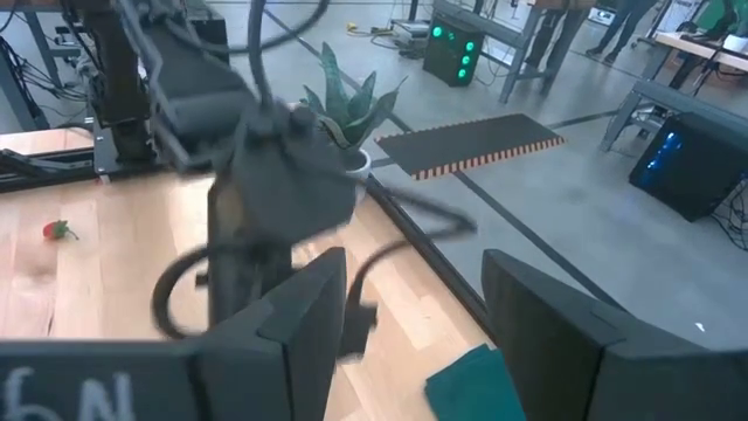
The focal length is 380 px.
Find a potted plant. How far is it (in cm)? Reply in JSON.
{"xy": [348, 115], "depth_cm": 59.1}
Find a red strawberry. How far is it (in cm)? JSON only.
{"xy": [55, 228], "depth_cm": 53.3}
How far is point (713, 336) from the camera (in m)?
1.694
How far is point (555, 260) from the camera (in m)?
1.952
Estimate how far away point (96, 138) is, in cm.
69.8
